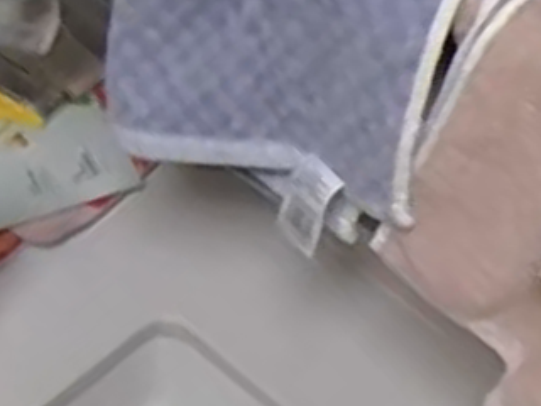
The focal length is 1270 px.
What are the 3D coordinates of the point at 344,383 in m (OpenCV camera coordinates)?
(0.048, 0.119, 0.849)

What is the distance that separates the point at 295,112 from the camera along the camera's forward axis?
63.2cm

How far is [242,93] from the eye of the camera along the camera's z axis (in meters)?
0.633

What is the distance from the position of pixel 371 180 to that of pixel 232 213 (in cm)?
28.5

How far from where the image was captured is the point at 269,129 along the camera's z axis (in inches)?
25.22

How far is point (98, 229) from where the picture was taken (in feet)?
2.835

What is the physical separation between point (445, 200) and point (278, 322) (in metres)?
0.277

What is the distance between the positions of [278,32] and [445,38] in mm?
95

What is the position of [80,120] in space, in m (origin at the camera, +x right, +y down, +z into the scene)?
(-0.136, -0.059, 0.900)

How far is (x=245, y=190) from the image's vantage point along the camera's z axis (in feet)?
2.859

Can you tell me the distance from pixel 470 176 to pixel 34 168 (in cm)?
40.7

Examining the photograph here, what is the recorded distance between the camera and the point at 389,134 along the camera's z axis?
0.570 meters

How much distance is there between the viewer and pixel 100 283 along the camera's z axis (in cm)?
84.6

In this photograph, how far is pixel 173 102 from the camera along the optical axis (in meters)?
0.647

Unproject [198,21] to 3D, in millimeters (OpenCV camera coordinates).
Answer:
(-35, -89, 621)

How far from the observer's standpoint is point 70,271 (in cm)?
85.1
